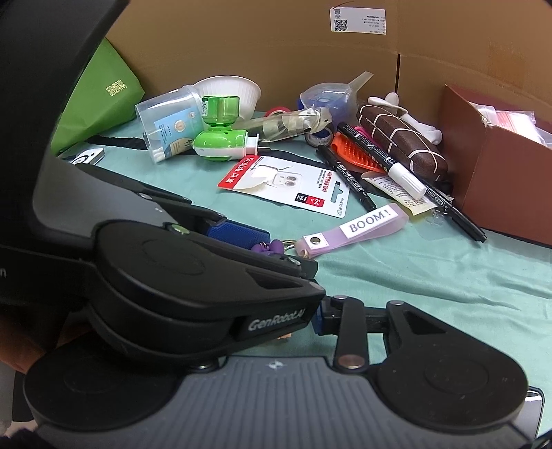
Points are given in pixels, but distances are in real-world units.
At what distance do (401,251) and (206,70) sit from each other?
44.1 centimetres

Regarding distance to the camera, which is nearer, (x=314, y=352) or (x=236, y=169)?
(x=314, y=352)

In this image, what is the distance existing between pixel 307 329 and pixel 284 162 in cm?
19.2

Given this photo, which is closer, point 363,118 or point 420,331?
point 420,331

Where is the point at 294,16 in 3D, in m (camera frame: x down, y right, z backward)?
(-0.313, 0.024, -0.284)

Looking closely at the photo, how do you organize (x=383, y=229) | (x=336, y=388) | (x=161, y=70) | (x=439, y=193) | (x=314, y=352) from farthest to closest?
(x=161, y=70)
(x=439, y=193)
(x=383, y=229)
(x=314, y=352)
(x=336, y=388)

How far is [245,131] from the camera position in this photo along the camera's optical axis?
28.9cm

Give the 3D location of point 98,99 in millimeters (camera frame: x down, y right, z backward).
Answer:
(-268, -374, -389)

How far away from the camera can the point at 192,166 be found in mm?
301

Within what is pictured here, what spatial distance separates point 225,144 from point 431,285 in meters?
0.247

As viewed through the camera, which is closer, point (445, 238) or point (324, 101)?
point (445, 238)

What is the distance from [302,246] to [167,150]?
0.730 ft

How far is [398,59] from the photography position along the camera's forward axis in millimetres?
277

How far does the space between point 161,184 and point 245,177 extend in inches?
4.04

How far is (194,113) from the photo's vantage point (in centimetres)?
28.7

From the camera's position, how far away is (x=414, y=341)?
0.061 m

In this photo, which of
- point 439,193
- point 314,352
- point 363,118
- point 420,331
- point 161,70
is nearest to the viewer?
point 420,331

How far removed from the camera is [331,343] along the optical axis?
14.0cm

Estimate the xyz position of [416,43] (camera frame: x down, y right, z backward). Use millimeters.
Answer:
(-254, 191, -248)

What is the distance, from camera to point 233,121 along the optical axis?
0.283 metres

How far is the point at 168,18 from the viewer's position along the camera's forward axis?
1.099 feet

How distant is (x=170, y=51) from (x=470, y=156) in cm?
52.2

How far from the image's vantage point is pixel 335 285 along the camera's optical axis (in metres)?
0.171
